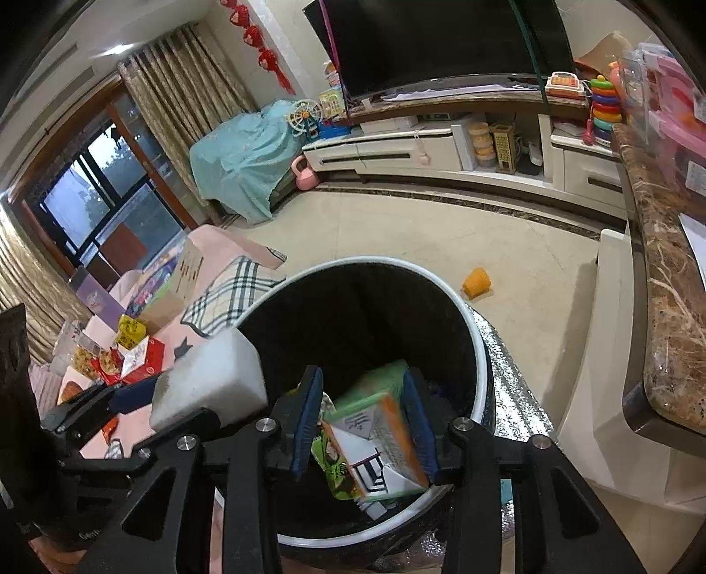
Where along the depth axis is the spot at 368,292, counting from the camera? Looks like 22.5 centimetres.
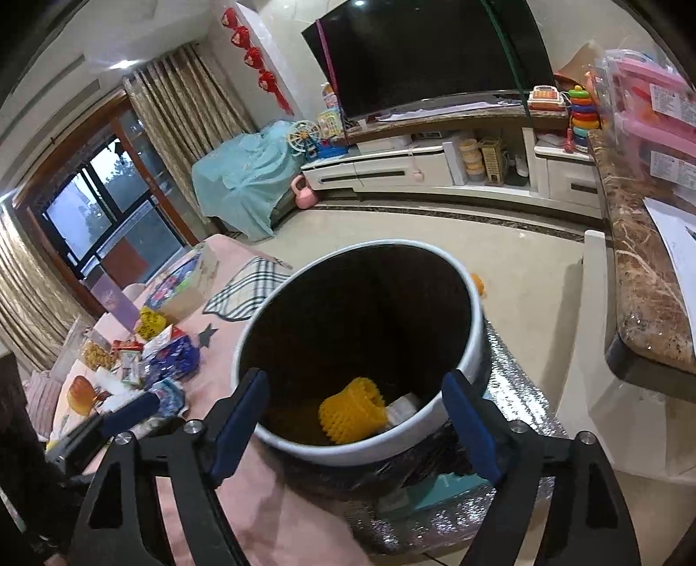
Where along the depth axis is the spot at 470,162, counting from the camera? Looks like 101.4 centimetres.
